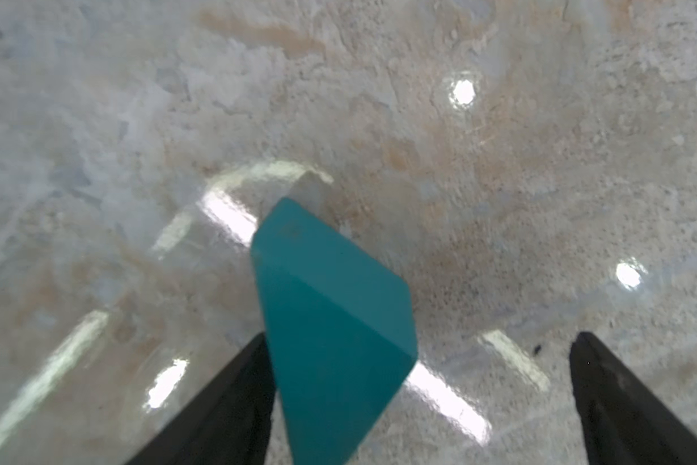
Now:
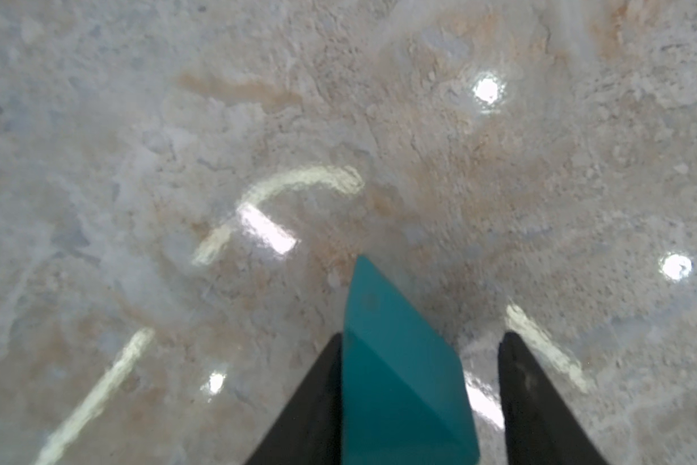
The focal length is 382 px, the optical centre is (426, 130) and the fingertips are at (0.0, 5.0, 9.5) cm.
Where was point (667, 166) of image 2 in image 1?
[666, 137]
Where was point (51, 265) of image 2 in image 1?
[47, 205]
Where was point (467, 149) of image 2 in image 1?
[484, 108]
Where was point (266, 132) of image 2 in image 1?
[286, 78]
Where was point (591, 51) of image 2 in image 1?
[604, 23]
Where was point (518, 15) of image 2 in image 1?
out of view
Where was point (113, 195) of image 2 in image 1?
[120, 133]
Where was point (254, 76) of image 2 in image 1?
[277, 20]
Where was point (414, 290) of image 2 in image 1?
[424, 246]
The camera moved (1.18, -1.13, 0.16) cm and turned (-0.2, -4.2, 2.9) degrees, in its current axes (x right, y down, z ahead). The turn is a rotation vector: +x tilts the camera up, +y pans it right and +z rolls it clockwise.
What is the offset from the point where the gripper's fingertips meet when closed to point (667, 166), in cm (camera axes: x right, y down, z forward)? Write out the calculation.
In image 1: (666, 137)
Lens distortion: small
Corrected for the turn = (666, 137) rotated by (0.2, 4.2, -2.9) degrees = (707, 122)
Parallax in y = 122 - 166 = -44 px
Pixels from centre = 122 - 130 = -8 px
Depth = (focal length * move down - pixels from centre * move ahead) / parallax = (382 * (-1.13) - (-8) * 0.16) / (-44) = (-431.66 - (-1.28)) / (-44) = -430.38 / (-44) = 9.8 cm
Right of the camera = (x - centre x) * depth / focal length = (667 - 426) * 9.8 / 382 = 6.2 cm
Down from the camera = (y - centre y) * depth / focal length = (166 - 130) * 9.8 / 382 = 0.9 cm
Offset = (right, down, depth) - fingertips = (6.2, 0.9, 9.8) - (0.0, 5.0, 9.5) = (6.2, -4.1, 0.3) cm
Between the fingers? no
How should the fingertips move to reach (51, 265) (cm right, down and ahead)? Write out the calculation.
In image 1: (47, 205)
Lens distortion: small
Corrected for the turn = (47, 205) rotated by (0.2, 4.2, -2.9) degrees = (103, 216)
Parallax in x = 103 - 51 = 52 px
Pixels from centre = 103 - 426 = -323 px
Depth = (focal length * move right - pixels from centre * move ahead) / parallax = (382 * 1.18 - (-323) * 0.16) / 52 = (450.76 - (-51.68)) / 52 = 502.44 / 52 = 9.7 cm
Right of the camera ≈ -9.5 cm
Down from the camera ≈ 3.2 cm
Offset = (right, down, depth) - fingertips = (-9.5, 3.2, 9.7) - (0.0, 5.0, 9.5) = (-9.5, -1.8, 0.2) cm
Between the fingers? no
